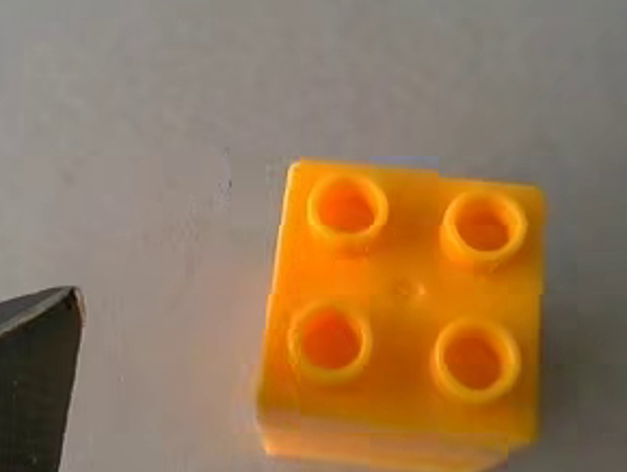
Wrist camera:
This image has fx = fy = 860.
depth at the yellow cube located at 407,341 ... 9.8 cm
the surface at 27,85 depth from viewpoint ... 15.3 cm
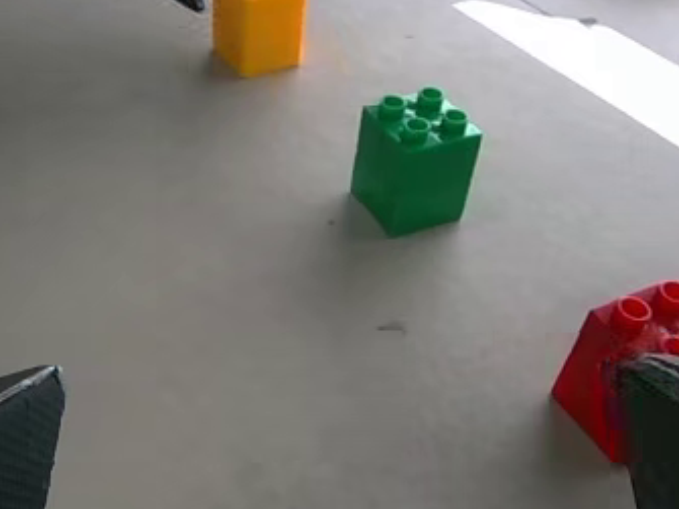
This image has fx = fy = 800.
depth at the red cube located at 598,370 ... 22.0 cm
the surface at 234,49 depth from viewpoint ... 35.8 cm
